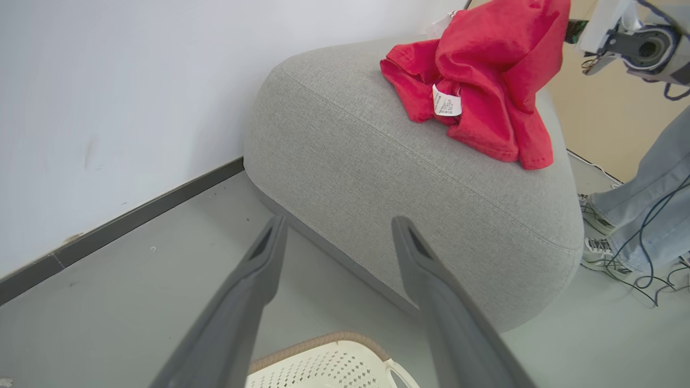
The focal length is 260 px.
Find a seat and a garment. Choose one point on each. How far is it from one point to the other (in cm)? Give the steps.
Seat: at (404, 178), depth ≈ 33.8 cm
Garment: at (485, 81), depth ≈ 29.8 cm
Difference in the image plane ≈ 13.9 cm
Depth difference = 33.8 - 29.8 = 4.0 cm
Total distance = sqrt(difference in the image plane^2 + depth difference^2) = sqrt(13.9^2 + 4.0^2) = 14.5 cm
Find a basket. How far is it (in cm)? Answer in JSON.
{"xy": [323, 366], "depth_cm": 32.8}
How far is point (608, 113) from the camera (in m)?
1.346
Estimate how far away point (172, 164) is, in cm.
47.8
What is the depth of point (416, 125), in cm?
34.8
